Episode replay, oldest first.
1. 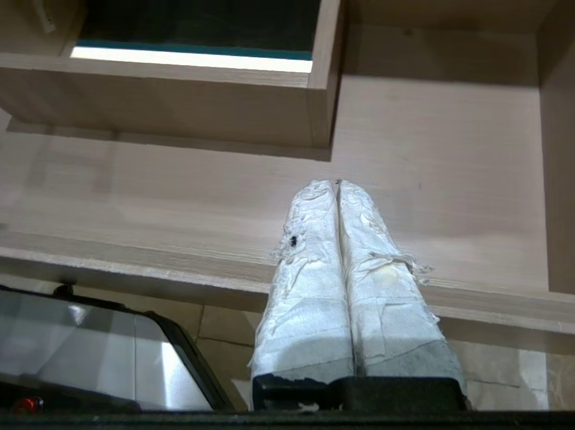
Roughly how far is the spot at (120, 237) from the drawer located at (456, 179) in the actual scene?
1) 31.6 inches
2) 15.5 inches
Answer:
2)
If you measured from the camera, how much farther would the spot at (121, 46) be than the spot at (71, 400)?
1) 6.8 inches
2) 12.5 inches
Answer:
1)
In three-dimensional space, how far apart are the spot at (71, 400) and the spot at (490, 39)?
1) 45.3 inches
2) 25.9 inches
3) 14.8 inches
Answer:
2)
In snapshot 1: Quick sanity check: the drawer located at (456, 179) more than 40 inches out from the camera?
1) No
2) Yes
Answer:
1)
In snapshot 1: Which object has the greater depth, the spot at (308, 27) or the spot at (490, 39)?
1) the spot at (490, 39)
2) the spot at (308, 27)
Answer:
2)
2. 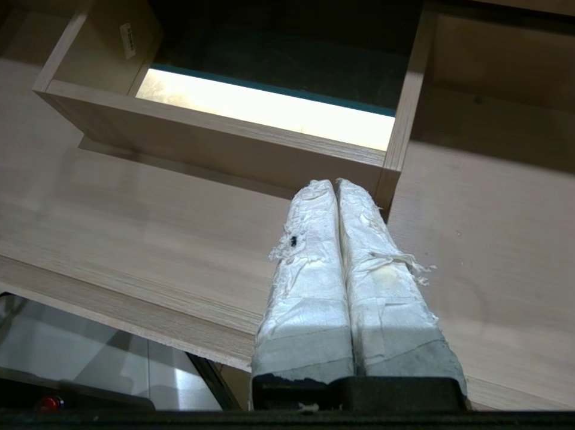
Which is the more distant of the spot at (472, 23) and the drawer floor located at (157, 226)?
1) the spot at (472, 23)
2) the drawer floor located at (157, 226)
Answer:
2)
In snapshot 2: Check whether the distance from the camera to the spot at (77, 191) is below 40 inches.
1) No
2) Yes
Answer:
2)
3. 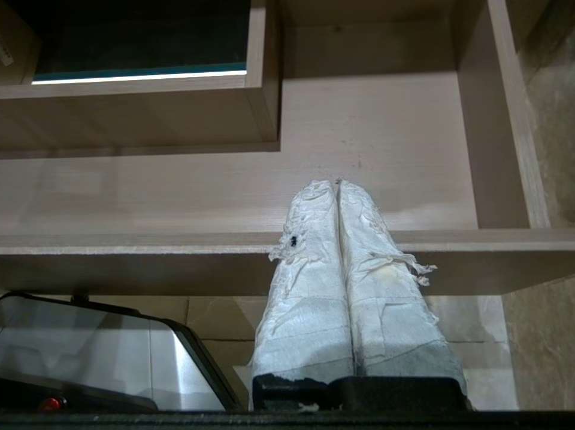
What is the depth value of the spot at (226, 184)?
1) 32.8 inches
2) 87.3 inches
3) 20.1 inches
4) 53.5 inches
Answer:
3)
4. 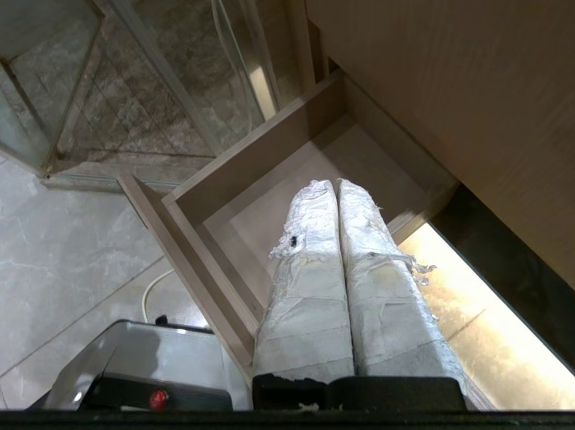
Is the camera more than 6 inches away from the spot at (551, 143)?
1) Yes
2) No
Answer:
1)
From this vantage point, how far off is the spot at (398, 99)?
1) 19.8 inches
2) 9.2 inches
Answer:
1)
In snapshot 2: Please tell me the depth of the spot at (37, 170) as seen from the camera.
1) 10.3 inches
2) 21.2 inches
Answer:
2)
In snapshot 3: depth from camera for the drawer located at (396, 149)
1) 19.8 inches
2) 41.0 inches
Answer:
1)
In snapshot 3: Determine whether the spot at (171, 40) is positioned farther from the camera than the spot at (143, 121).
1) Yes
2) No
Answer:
1)
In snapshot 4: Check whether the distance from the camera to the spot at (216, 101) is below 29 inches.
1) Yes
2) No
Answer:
2)
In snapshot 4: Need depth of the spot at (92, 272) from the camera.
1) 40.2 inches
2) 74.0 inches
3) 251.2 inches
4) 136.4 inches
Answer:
1)
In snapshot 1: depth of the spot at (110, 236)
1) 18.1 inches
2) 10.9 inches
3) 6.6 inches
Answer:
1)
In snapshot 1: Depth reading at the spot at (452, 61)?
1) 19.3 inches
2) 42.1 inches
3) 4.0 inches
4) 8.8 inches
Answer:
1)
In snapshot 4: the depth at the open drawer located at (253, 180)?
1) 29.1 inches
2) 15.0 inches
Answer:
1)
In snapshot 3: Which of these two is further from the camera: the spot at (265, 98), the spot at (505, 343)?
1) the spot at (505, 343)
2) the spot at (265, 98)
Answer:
1)
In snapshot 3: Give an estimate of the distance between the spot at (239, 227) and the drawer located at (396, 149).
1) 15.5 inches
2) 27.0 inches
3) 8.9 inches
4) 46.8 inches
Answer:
3)
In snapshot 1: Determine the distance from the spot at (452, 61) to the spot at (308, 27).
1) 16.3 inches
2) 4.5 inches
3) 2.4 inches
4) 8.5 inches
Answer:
4)
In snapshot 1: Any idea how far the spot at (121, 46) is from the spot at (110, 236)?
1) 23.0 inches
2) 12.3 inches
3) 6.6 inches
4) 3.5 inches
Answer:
2)
